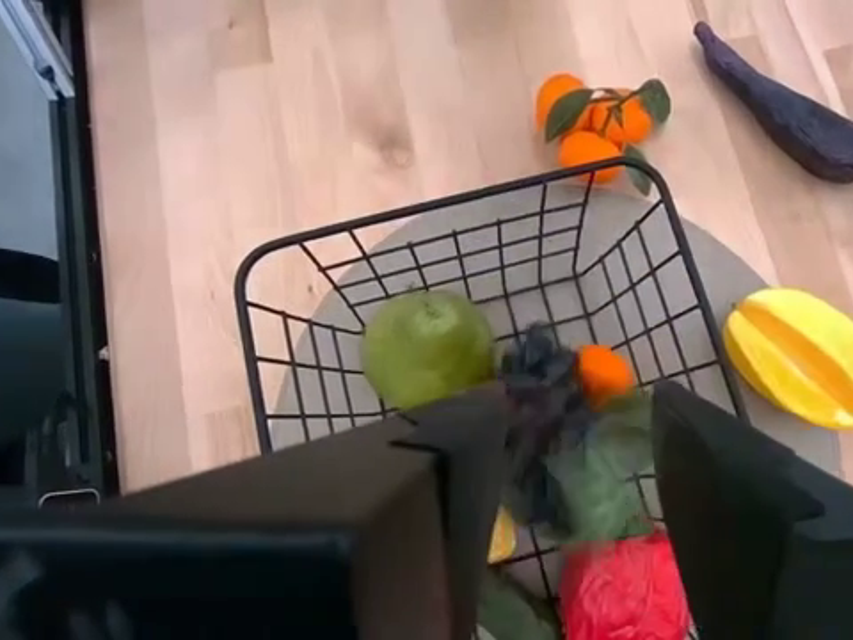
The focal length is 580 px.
[request] I need the gripper to get closer to the red pepper. In the image, should it go down or up? Answer in JSON.
[reply] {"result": "down"}
[request] quick one: does the green apple have to move left or right to line up with the gripper? Answer in JSON.
[reply] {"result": "right"}
[request] Is the tangerine on the right-hand or left-hand side of the green apple in this picture? Answer in JSON.
[reply] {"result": "right"}
[request] Suppose the red pepper doesn't move. Would the gripper need to move left to come in line with it? Answer in JSON.
[reply] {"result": false}
